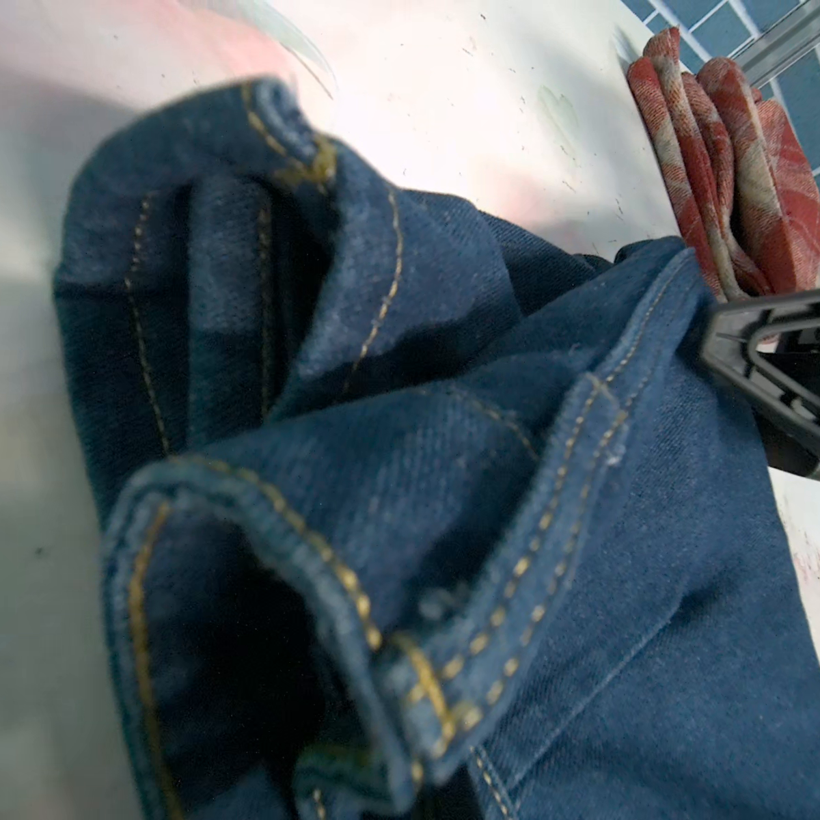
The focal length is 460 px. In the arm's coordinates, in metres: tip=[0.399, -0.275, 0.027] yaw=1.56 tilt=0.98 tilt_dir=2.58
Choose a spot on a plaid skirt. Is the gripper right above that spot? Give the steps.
Plaid skirt: at (736, 178)
Going straight down, the gripper lands at: (365, 701)
Offset right in the image ≈ 0.279 m
Offset up in the image ≈ 0.294 m
Image right, in the arm's axes = (cos(yaw), sin(yaw)) = (cos(1.56), sin(1.56)) = (0.011, 1.000)
Image up, in the arm's axes = (-sin(yaw), cos(yaw)) = (-1.000, 0.011)
Move = offset right × image right + offset up × image up = 0.279 × (0.011, 1.000) + 0.294 × (-1.000, 0.011) = (-0.291, 0.282) m
New position = tip + move = (0.399, -0.275) + (-0.291, 0.282) = (0.108, 0.007) m
Length of the move = √((-0.291)² + 0.282²) = 0.405 m
Lined up (within 0.02 m)? 0.405 ≥ 0.02, so no
